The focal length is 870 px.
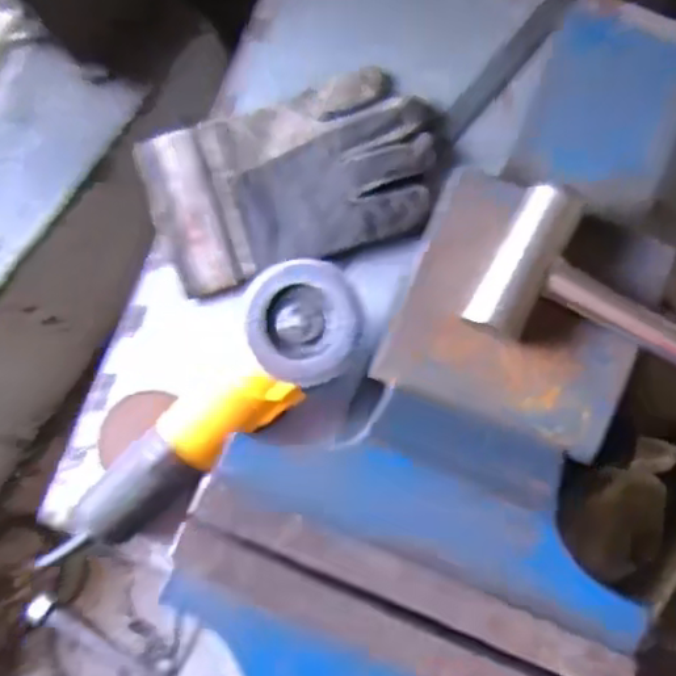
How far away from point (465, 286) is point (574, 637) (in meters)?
0.21

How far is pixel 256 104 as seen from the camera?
2.510ft

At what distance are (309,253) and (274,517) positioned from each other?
315 mm

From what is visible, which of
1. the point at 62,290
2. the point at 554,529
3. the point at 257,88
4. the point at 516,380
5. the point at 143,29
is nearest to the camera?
the point at 554,529

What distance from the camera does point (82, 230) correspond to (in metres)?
1.03

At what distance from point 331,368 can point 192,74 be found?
0.50 m

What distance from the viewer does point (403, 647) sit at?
46.6 centimetres

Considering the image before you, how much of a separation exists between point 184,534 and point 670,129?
0.40m

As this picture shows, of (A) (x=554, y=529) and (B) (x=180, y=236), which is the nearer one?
(A) (x=554, y=529)

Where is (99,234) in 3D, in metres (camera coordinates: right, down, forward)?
(-0.290, -0.125, 1.073)

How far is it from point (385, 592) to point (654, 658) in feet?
1.14

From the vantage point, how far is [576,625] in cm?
45.1

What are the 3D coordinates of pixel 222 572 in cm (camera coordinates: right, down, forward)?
(-6.3, 12.9, 47.3)

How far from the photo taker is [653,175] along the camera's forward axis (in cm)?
57.8

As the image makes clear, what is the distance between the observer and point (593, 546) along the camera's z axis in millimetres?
658

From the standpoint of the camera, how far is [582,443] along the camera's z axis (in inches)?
21.13

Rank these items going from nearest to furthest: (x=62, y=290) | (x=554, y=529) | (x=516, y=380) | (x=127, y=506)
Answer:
(x=554, y=529), (x=516, y=380), (x=127, y=506), (x=62, y=290)

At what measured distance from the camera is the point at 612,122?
58.1 centimetres

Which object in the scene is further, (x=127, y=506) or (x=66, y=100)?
(x=66, y=100)

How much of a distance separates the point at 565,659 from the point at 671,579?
0.26 m

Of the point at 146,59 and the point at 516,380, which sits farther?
the point at 146,59

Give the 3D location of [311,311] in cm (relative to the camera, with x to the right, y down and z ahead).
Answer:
(-2.0, -2.0, 66.4)

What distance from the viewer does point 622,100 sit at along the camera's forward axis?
57.6 cm
